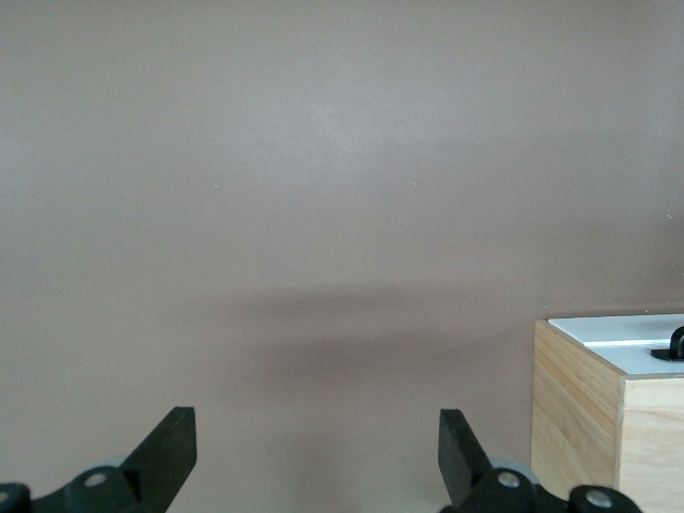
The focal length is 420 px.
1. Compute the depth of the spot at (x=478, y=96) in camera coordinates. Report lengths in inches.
Somewhere near 21.1 in.
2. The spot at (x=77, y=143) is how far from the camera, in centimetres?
Depth: 54.6 cm.
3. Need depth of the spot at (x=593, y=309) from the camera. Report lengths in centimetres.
Close to 58.8 cm.
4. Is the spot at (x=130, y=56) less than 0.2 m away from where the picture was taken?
no
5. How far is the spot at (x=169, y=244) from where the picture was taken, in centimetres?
Depth: 56.9 cm.
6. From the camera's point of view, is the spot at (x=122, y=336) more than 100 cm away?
no
